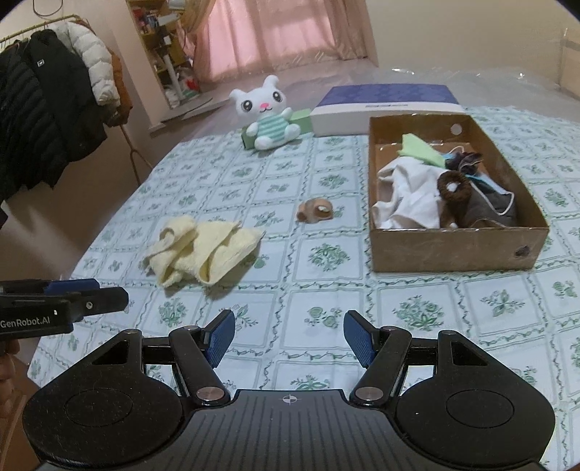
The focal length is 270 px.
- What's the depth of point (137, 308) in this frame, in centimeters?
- 35cm
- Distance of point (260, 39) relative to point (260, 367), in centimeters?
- 223cm
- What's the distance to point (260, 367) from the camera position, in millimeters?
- 258mm
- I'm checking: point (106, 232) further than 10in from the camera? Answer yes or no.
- yes
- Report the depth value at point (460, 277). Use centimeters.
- 26cm
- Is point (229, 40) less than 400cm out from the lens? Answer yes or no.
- yes
